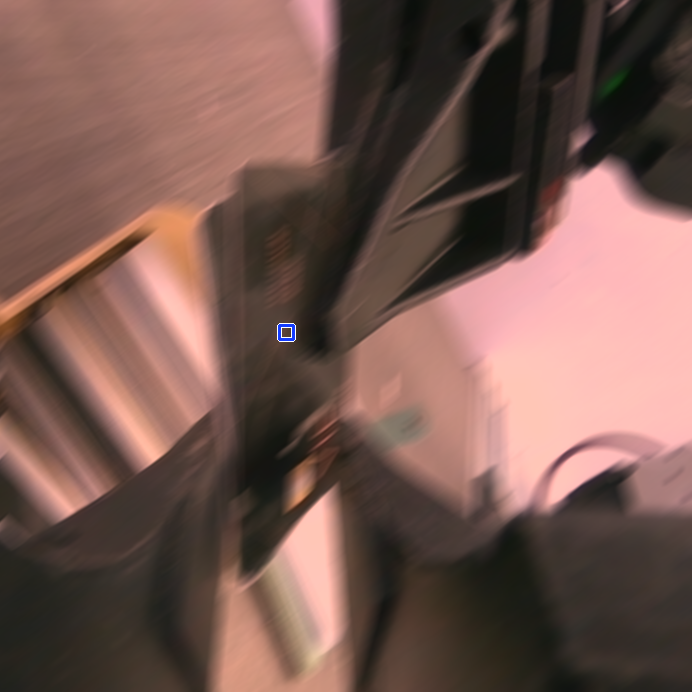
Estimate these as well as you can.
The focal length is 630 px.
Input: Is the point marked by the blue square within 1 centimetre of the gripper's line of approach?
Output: No
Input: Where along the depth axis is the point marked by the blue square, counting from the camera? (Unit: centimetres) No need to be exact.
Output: It's about 13 centimetres away.
